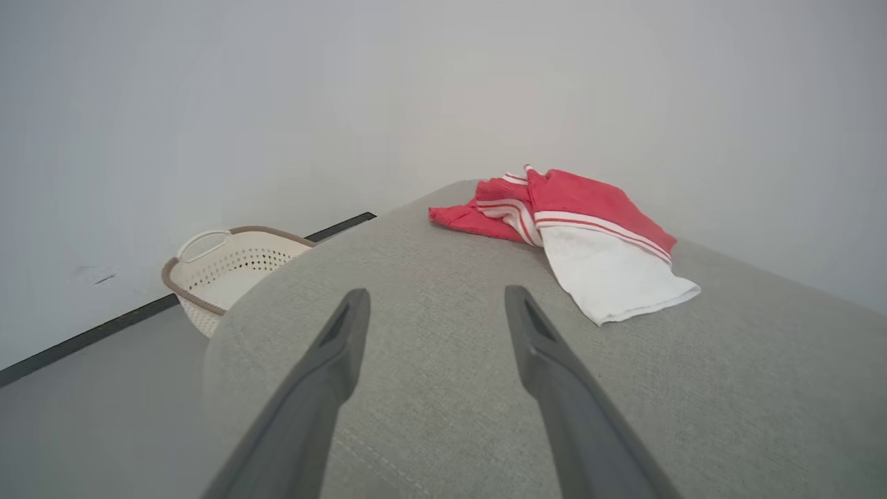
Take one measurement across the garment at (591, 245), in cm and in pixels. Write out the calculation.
True size ≈ 23.8 cm
Edge pixels: (488, 181), (681, 302)
Apparent size = √((681 - 488)² + (302 - 181)²) = 228 px
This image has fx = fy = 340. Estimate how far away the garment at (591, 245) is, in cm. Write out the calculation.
Depth = focal length · true size / apparent size = 340 · 23.8 / 228 = 35.5 cm
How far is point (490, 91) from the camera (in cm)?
71.9
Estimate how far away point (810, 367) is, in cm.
27.1
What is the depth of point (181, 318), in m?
0.695
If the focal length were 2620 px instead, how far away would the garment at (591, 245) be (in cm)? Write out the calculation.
Depth = focal length · true size / apparent size = 2620 · 23.8 / 228 = 273.5 cm
